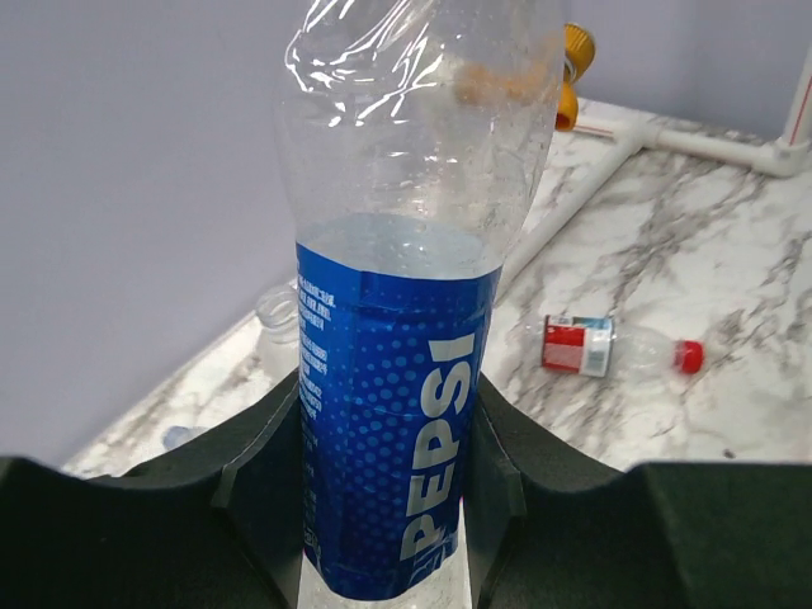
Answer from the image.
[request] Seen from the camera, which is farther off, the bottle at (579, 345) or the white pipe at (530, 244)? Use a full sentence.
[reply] Between the bottle at (579, 345) and the white pipe at (530, 244), the one lying at greater depth is the white pipe.
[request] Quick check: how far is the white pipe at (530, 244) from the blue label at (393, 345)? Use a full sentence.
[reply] The straight-line distance between the white pipe at (530, 244) and the blue label at (393, 345) is 58.4 centimetres.
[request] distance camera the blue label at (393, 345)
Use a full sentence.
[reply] From the viewpoint of this photo, the blue label at (393, 345) is 8.9 centimetres away.
